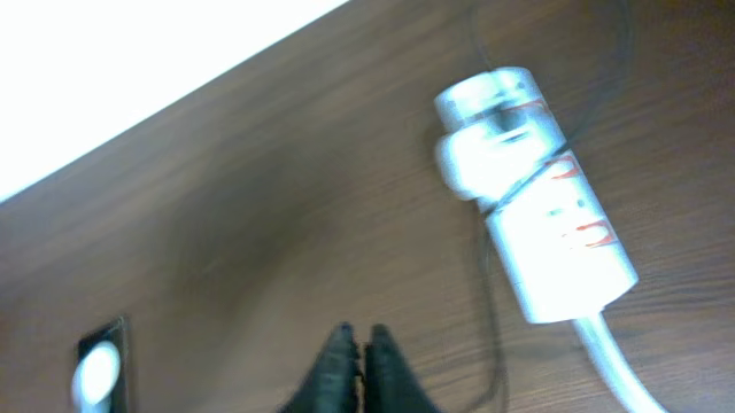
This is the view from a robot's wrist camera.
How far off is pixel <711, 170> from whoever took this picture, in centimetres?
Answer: about 26.7 centimetres
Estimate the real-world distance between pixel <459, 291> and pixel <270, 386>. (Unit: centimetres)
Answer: about 19.0 centimetres
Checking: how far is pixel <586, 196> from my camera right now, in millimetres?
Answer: about 274 millimetres
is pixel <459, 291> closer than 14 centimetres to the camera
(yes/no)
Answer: no
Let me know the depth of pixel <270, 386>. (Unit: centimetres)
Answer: about 33.5 centimetres
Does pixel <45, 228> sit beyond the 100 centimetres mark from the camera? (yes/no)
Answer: no
